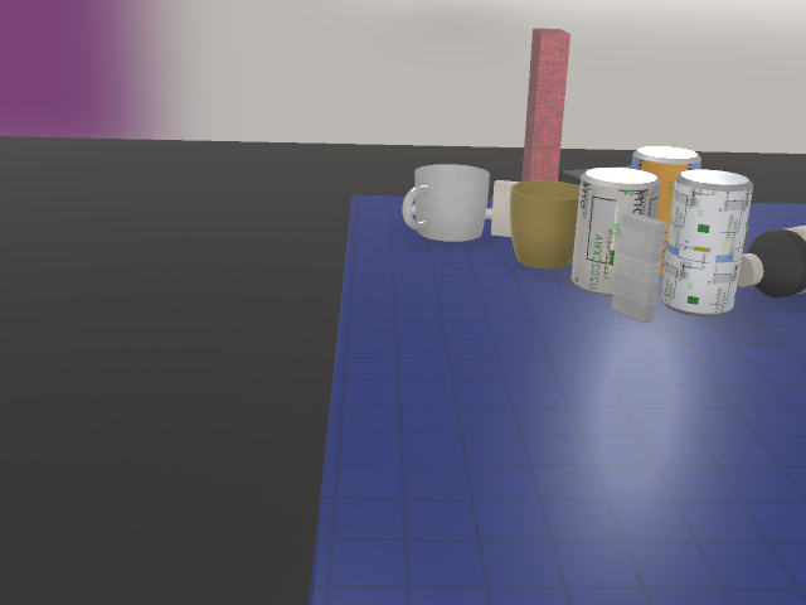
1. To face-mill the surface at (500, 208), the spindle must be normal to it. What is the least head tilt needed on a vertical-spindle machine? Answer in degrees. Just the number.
90
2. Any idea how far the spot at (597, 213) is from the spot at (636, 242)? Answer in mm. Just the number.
63
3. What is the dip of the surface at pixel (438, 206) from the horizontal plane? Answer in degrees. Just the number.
87
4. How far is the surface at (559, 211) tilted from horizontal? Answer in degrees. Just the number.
89
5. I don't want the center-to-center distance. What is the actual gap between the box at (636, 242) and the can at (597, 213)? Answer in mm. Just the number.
25
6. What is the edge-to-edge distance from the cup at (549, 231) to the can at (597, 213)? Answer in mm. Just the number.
14
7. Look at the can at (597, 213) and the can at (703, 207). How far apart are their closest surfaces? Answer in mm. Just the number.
17
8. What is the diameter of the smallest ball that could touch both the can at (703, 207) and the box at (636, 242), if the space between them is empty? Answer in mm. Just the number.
33
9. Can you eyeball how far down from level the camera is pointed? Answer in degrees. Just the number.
21
